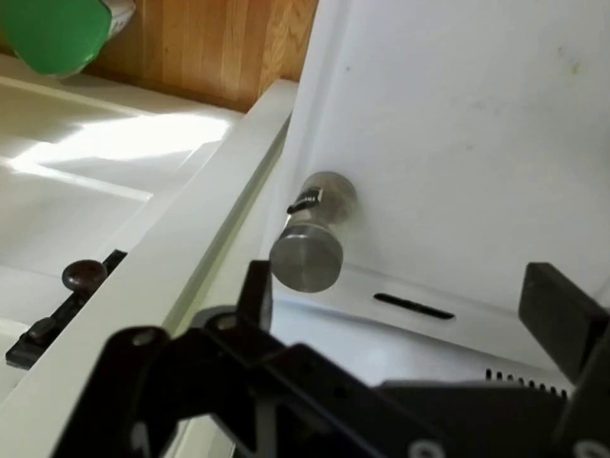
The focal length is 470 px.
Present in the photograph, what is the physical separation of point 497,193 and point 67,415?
1.304 feet

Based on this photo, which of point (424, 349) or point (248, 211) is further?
point (248, 211)

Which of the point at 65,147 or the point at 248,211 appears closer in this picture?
the point at 248,211

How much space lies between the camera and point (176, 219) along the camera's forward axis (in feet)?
2.273

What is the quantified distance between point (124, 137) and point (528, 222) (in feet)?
3.495

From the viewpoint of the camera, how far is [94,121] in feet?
4.027

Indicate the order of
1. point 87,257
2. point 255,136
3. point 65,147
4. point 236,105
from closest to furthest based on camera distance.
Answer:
point 87,257 → point 255,136 → point 65,147 → point 236,105

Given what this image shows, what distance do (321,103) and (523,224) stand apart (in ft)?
0.566

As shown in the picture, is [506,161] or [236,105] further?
[236,105]

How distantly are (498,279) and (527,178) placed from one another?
0.090 m

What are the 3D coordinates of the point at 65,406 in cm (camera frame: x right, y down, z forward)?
(-21.1, 15.6, 41.2)

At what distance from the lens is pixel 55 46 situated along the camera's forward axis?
3.968ft

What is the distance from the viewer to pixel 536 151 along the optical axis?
1.023 ft

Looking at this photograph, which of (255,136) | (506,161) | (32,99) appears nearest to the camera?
(506,161)

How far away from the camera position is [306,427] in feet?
0.280

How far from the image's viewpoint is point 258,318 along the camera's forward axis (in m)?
0.128

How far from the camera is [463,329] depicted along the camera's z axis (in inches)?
16.09

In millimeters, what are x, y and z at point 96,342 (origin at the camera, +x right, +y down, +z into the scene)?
(-214, 117, 480)

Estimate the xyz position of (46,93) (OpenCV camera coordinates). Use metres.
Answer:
(-0.731, -0.382, 1.323)

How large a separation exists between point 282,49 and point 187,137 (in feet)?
1.258

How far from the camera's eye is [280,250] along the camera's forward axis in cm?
28.1

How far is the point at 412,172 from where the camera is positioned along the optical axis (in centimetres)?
33.6

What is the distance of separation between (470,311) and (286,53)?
44.69 inches
